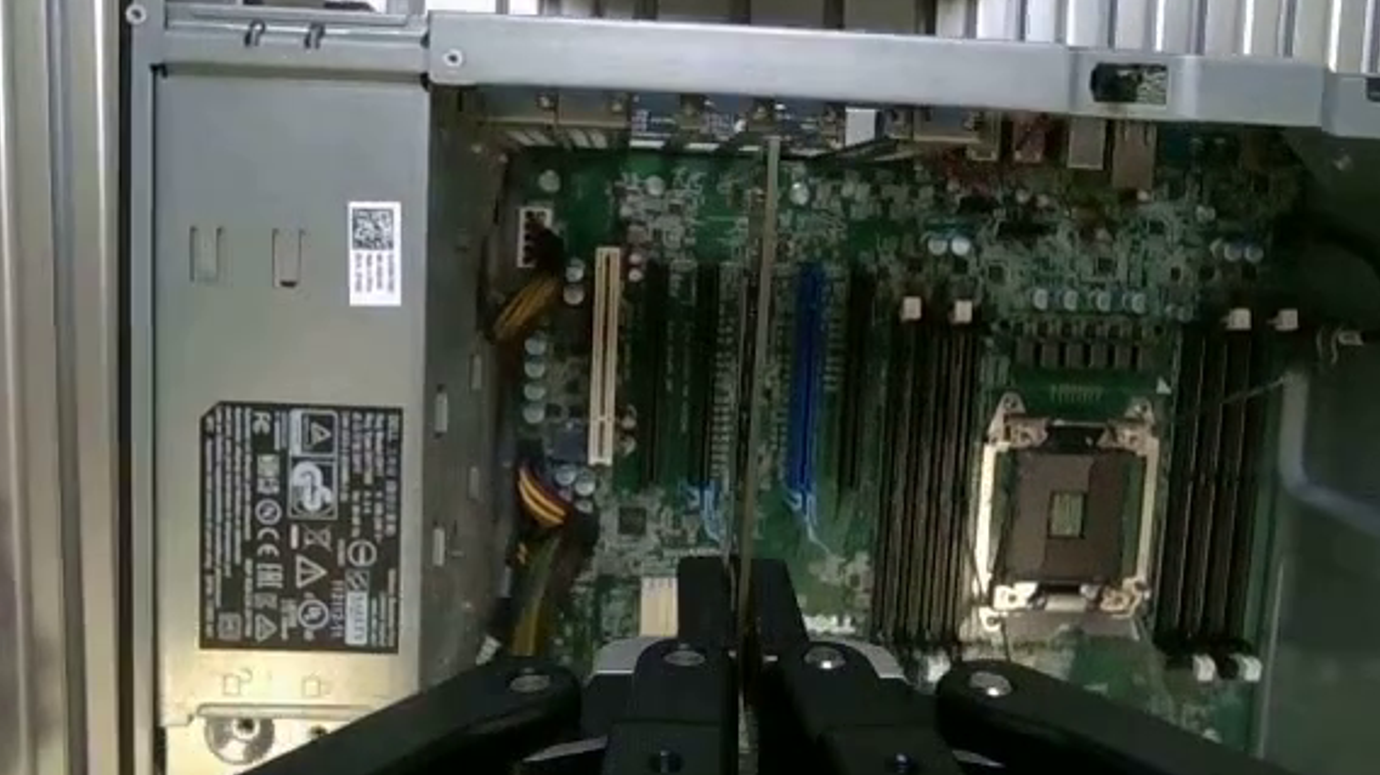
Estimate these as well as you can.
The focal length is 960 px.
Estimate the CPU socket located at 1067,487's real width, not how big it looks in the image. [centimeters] 7.7 centimeters.
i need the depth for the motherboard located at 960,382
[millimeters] 393 millimeters.
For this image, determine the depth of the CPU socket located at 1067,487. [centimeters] 39.8 centimeters.
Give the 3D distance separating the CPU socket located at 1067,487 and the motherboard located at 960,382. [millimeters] 65 millimeters.
